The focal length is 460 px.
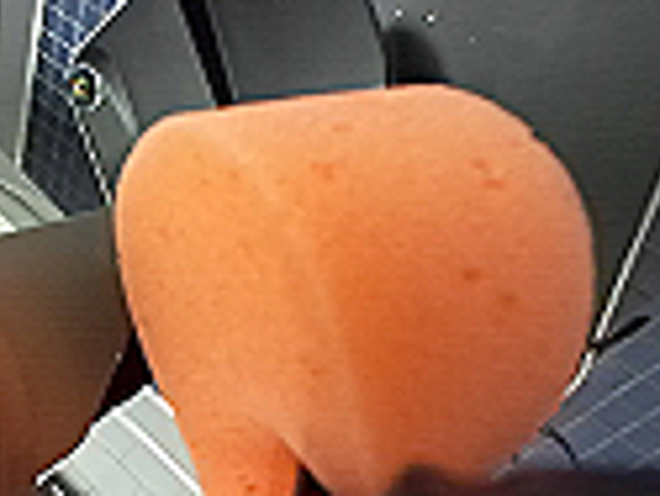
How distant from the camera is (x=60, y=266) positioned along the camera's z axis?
13.4 cm

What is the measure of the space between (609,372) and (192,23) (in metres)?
0.705

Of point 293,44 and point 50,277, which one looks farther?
point 293,44

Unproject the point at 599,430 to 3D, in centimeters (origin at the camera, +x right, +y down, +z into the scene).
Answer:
(39.0, 26.7, 72.1)

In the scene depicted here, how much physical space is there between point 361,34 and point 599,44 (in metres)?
0.194

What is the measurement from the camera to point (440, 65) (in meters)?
0.391

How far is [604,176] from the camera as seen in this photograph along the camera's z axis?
1.184ft

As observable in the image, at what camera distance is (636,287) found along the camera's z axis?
2.071ft

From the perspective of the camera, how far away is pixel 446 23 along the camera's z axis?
1.261 feet

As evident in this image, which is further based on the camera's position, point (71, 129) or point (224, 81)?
point (71, 129)

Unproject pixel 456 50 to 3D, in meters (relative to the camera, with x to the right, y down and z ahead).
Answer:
(0.100, -0.158, 0.384)

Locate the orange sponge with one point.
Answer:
(356, 292)

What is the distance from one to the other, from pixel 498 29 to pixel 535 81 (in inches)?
1.97

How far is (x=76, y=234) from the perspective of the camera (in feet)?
0.482

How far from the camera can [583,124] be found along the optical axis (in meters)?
0.356

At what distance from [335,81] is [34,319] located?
395 mm

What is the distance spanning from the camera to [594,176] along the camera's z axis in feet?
1.194
